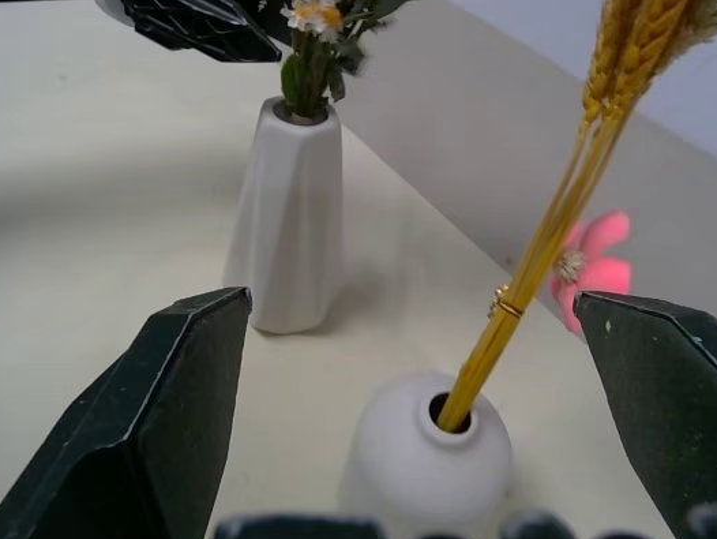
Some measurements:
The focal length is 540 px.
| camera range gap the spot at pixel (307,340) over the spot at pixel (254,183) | 6.7 cm |
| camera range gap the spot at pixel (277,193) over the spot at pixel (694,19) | 13.4 cm |
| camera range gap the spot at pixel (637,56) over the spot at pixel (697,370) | 8.8 cm |
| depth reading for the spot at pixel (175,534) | 6.5 cm |
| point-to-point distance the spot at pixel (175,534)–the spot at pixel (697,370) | 6.8 cm |
